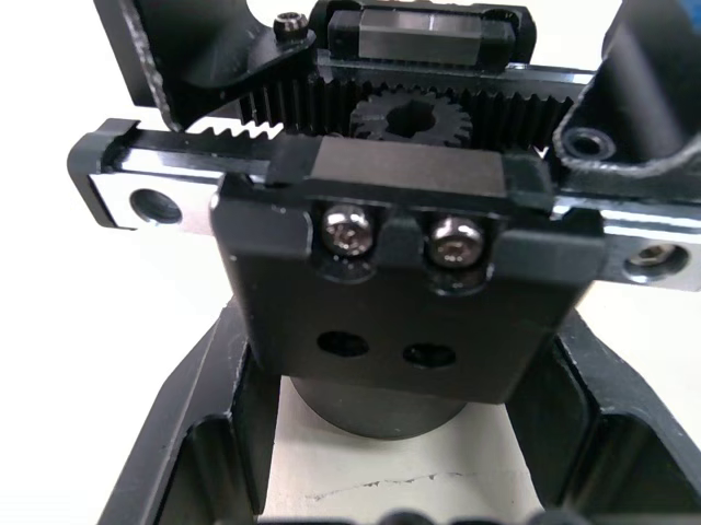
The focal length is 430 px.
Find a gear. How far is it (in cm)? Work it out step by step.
Pixel: (400, 115)
Edges: (353, 111), (471, 122)
Span in the image = √((471 - 353)² + (122 - 111)²) = 119 px
Actual span ≈ 1.6 cm
Distance = focal length · actual span / span in the image = 430 · 1.6 / 119 = 5.8 cm
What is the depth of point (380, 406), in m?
0.073
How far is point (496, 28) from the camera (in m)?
0.064
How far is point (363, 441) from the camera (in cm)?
9.0
